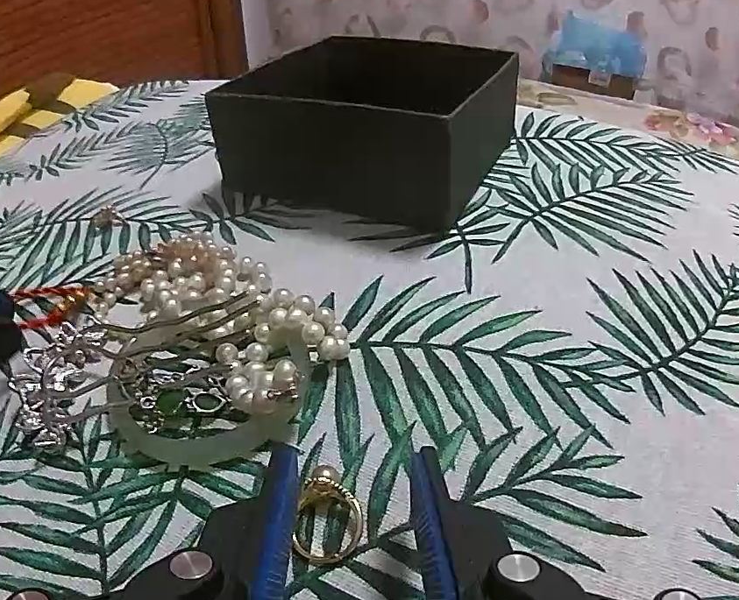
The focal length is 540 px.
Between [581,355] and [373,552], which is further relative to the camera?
[581,355]

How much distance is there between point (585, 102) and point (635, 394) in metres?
1.256

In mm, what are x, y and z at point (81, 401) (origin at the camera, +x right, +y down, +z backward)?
(-103, 36, -173)

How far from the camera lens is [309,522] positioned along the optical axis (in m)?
0.137

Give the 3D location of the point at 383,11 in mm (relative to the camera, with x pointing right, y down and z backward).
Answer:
(64, -1193, -2009)

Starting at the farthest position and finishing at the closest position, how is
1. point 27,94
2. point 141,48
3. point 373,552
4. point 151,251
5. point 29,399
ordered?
1. point 141,48
2. point 27,94
3. point 151,251
4. point 29,399
5. point 373,552

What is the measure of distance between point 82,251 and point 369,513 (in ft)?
0.668

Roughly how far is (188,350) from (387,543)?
0.100m

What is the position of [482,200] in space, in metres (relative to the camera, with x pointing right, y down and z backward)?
(0.057, -0.050, -0.265)

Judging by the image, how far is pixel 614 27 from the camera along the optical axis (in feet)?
5.597

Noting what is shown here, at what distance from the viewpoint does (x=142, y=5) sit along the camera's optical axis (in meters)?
1.052

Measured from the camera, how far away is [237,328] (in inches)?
7.31

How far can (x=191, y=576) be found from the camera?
68 mm

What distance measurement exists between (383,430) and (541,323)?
7.5 cm

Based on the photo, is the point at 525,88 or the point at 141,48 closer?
the point at 141,48

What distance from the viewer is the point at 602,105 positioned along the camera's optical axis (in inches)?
47.08

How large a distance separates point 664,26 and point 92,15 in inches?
73.57

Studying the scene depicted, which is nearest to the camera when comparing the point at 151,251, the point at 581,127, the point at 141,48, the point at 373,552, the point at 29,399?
the point at 373,552

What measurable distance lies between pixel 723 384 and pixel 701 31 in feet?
6.747

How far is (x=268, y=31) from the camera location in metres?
2.226

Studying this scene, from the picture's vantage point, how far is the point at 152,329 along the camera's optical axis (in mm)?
192

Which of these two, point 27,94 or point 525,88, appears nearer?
point 27,94

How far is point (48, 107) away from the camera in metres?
0.672
